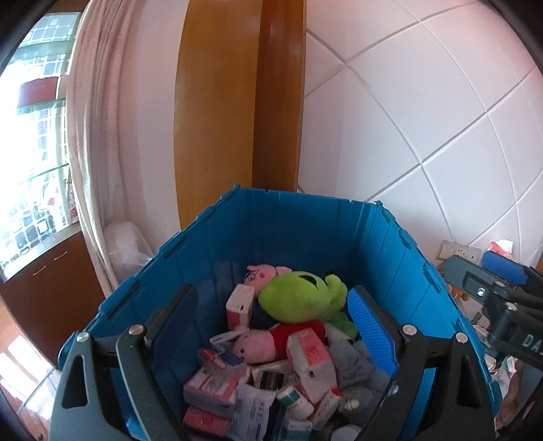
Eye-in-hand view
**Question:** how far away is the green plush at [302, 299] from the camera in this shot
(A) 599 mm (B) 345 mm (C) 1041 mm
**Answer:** B

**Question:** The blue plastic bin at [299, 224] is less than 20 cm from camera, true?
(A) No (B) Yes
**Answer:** A

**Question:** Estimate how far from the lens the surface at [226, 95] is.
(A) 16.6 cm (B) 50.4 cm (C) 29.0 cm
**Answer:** B

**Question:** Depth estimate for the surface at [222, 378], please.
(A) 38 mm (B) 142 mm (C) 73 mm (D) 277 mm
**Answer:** D

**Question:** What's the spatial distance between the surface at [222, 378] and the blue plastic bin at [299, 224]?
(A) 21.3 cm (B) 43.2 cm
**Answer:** B

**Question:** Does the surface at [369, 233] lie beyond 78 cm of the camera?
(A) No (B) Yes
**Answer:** A

